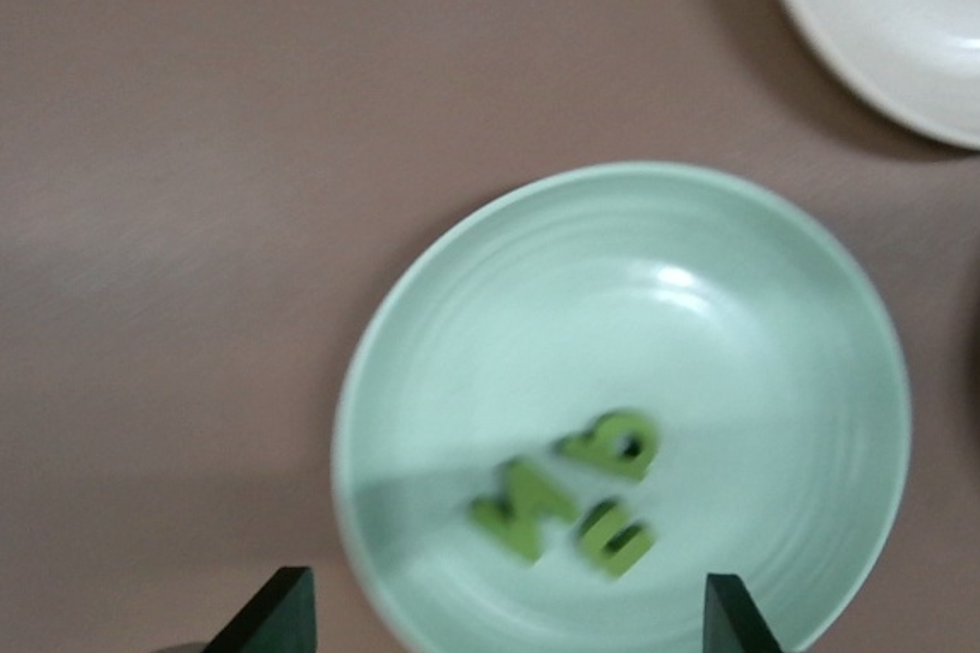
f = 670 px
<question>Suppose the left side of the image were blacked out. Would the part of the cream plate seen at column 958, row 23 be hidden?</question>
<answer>No.</answer>
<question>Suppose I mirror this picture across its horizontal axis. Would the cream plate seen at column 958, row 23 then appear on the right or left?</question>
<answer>Right.</answer>
